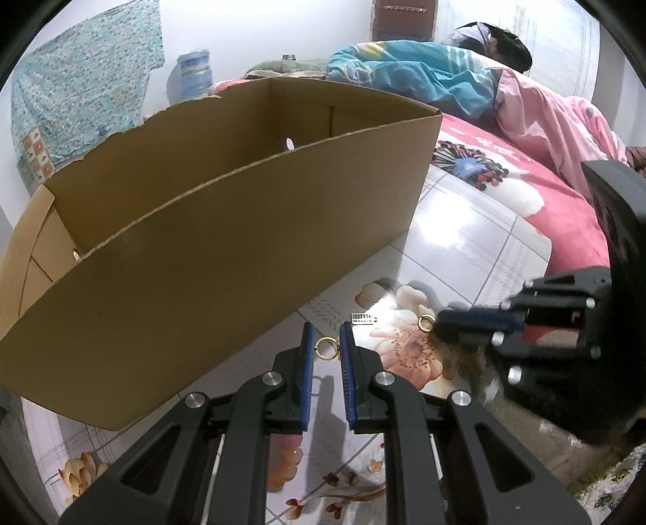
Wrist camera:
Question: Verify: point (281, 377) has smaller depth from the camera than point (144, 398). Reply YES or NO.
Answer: YES

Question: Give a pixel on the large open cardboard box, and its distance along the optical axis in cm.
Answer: (226, 250), 9 centimeters

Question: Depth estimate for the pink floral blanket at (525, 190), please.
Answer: approximately 25 centimeters

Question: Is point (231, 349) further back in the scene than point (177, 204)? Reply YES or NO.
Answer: YES

